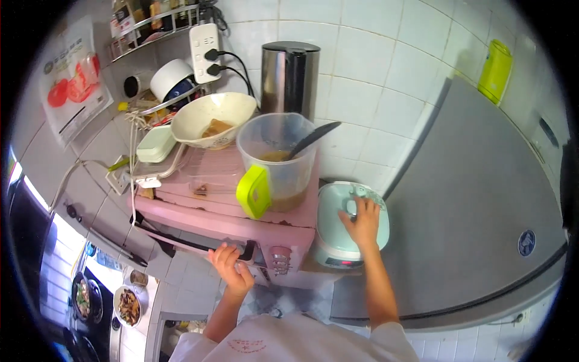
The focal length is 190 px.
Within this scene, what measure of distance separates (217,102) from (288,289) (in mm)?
1295

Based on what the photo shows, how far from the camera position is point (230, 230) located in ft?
1.204

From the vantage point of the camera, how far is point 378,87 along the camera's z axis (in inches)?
17.40

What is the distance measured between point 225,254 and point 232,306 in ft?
0.463

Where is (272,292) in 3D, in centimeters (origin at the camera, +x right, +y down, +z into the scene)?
(-15.0, 78.0, 120.8)

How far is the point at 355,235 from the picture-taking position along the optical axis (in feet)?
1.451

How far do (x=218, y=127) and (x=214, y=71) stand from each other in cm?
16.2

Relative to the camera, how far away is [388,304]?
33.5 cm

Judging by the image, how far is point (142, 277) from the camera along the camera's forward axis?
51.8 centimetres

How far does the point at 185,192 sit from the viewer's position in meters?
0.389

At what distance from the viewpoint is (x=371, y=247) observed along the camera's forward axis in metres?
0.418

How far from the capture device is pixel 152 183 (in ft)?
1.033

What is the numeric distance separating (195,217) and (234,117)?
257 mm

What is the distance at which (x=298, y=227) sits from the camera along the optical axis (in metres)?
0.361

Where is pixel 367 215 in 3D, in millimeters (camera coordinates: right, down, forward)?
(196, 78, 459)

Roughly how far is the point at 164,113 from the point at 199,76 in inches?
6.01

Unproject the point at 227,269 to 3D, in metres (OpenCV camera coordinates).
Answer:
(-0.128, 0.162, 0.323)

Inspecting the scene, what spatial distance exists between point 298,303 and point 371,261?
3.466 feet
